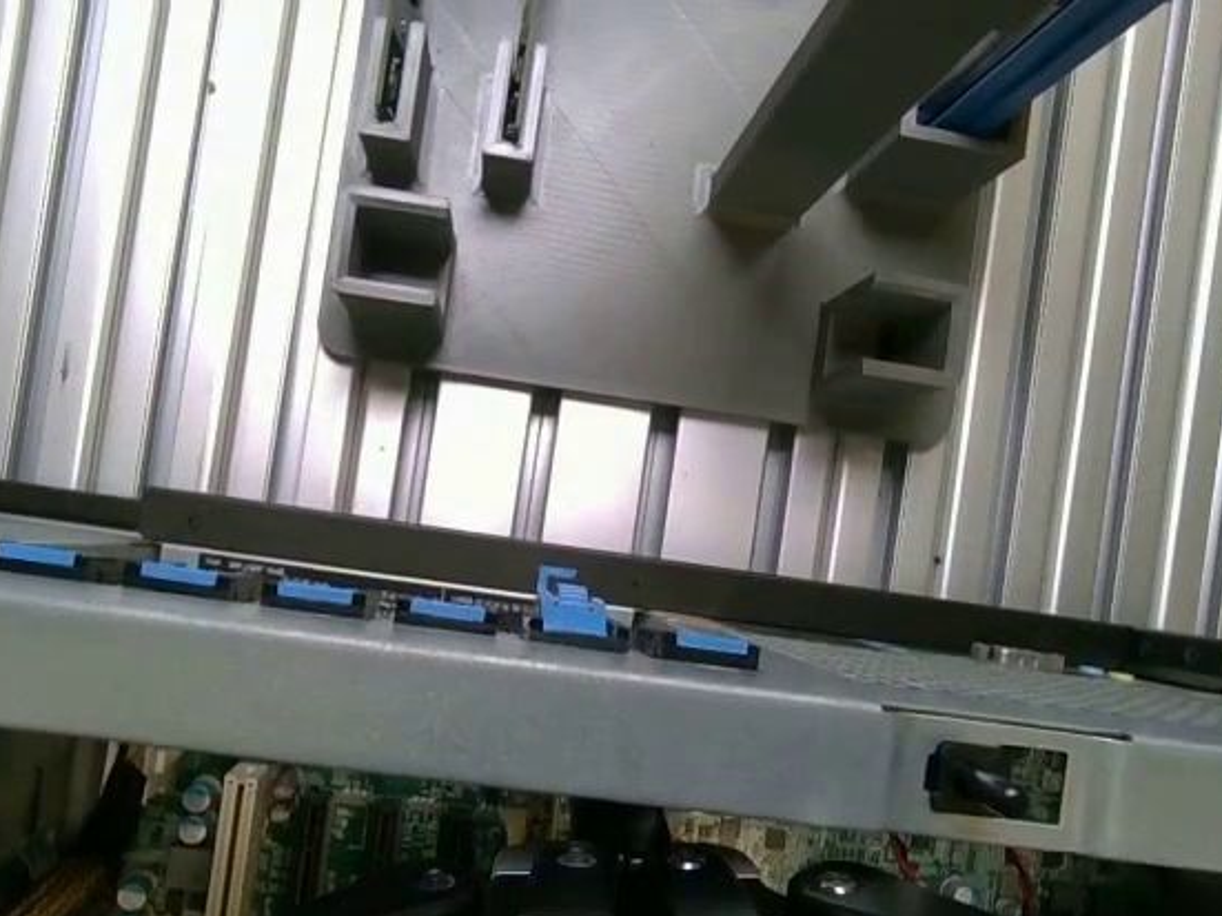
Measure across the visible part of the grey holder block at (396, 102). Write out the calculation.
Real size ≈ 2.0 cm
Edge pixels: (362, 98), (426, 106)
Apparent size = √((426 − 362)² + (106 − 98)²) = 64 px
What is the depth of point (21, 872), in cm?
21.4
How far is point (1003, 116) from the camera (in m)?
0.241
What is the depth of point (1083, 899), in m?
0.274
